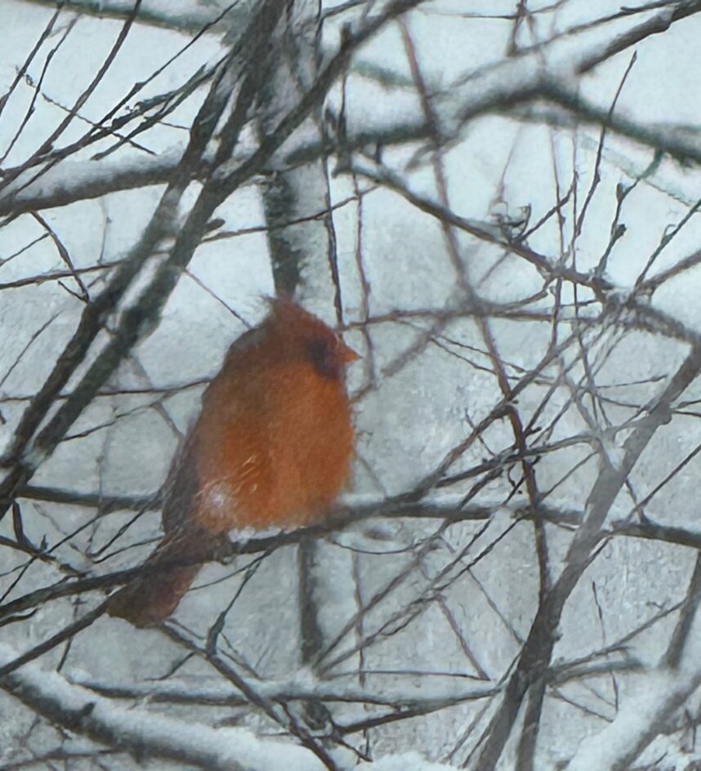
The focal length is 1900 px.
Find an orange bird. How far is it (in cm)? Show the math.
Position in the image: (252, 453)
Edge pixels: (140, 625), (331, 331)
Apparent span = √((331 − 140)² + (625 − 331)²) = 351 px
True span ≈ 18.5 cm
Depth = focal length × true span / apparent span = 1900 × 18.5 / 351 = 100.1 cm
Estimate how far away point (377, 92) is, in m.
1.02
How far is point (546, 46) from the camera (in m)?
1.02
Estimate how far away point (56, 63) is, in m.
1.00
